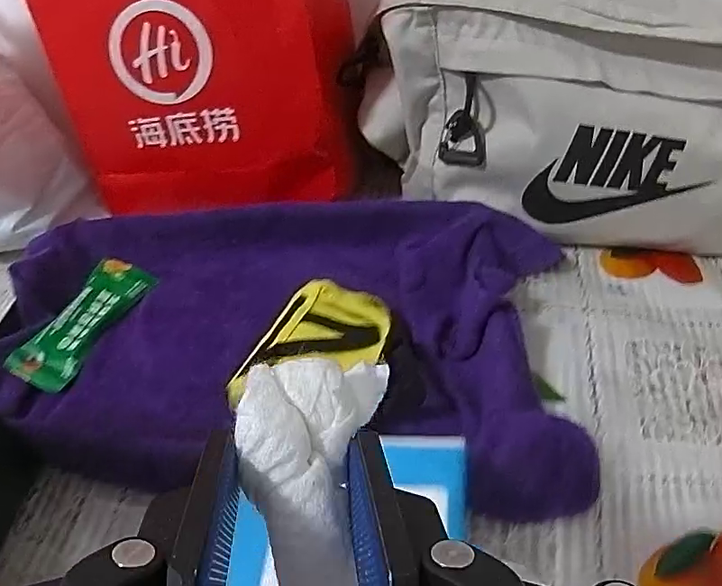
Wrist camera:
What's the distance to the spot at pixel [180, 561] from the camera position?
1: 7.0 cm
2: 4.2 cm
1
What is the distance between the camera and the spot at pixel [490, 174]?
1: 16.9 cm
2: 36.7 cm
2
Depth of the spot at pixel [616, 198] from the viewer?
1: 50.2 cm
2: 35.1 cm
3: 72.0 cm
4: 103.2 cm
2
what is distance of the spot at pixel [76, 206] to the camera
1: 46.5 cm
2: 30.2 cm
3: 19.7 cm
1
